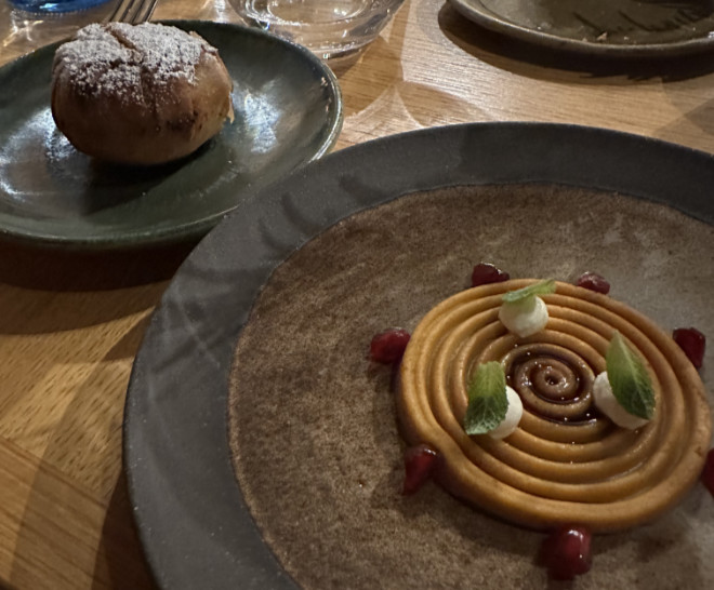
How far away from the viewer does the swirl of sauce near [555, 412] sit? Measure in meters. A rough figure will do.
0.28 meters
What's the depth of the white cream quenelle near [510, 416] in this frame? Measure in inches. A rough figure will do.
11 inches
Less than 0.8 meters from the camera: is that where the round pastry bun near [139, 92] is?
yes
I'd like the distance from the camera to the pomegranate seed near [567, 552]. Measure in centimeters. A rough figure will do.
24 centimeters
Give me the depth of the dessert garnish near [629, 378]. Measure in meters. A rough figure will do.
0.27 meters
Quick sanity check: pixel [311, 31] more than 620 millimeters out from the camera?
no
